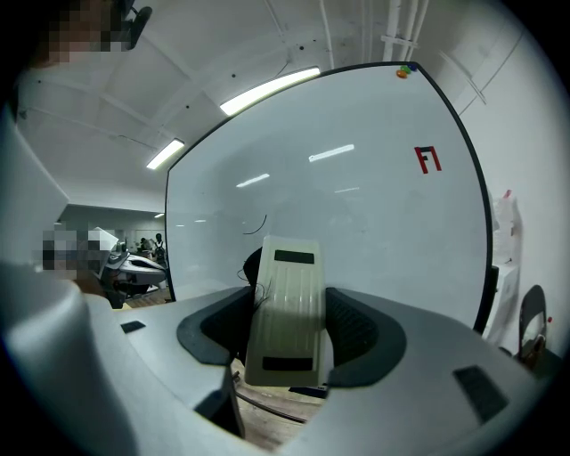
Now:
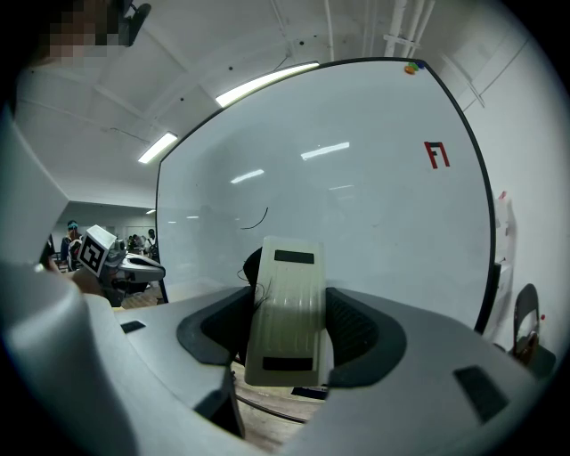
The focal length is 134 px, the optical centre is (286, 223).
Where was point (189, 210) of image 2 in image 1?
[197, 214]
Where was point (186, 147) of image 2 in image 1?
[195, 154]
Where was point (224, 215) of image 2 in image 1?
[231, 219]
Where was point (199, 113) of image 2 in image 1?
[205, 121]
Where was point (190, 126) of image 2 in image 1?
[198, 133]
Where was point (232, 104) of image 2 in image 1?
[238, 112]
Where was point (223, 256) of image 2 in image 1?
[229, 258]
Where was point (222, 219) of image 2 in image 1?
[229, 222]
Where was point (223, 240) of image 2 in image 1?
[230, 243]
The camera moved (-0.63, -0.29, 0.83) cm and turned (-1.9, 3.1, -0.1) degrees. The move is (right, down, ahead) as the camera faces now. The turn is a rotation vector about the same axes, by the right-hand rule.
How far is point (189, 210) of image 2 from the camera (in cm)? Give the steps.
In image 1: (197, 214)
Lens distortion: too large to triangulate
Depth by eye ~ 41.4 cm
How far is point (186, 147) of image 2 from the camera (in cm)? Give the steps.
In image 1: (195, 154)
Lens distortion: too large to triangulate
Depth by eye ~ 44.6 cm
